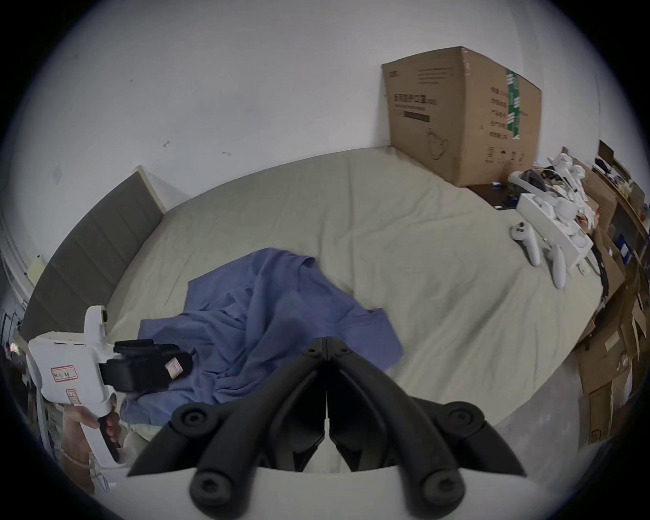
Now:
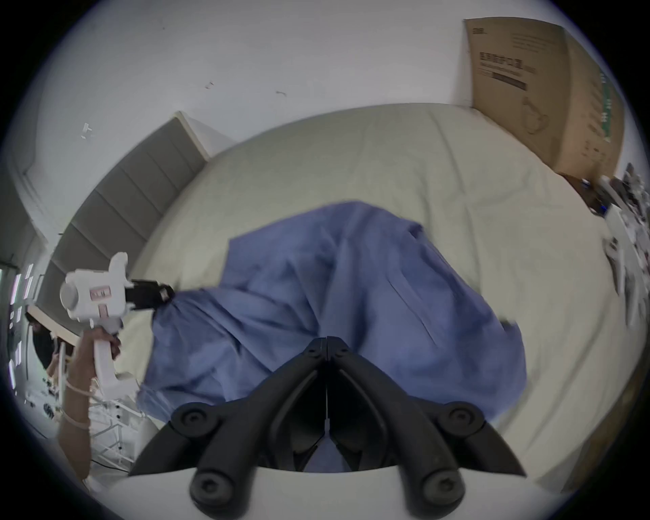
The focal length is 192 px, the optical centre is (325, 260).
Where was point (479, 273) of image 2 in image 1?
[354, 282]
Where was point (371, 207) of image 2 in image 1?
[279, 250]
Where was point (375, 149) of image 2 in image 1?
[293, 203]
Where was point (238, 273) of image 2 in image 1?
[195, 304]
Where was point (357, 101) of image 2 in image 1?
[289, 156]
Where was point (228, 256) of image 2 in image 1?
[187, 294]
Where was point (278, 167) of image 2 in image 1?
[222, 223]
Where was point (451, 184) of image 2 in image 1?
[343, 223]
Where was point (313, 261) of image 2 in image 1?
[245, 292]
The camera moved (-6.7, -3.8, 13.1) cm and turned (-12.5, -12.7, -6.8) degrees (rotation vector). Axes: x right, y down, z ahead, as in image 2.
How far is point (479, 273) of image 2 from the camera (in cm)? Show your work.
In image 1: (354, 282)
Lens distortion: too large to triangulate
Depth by eye: about 18.8 cm
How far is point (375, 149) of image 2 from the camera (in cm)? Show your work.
In image 1: (293, 203)
Lens distortion: too large to triangulate
Depth by eye: about 40.5 cm
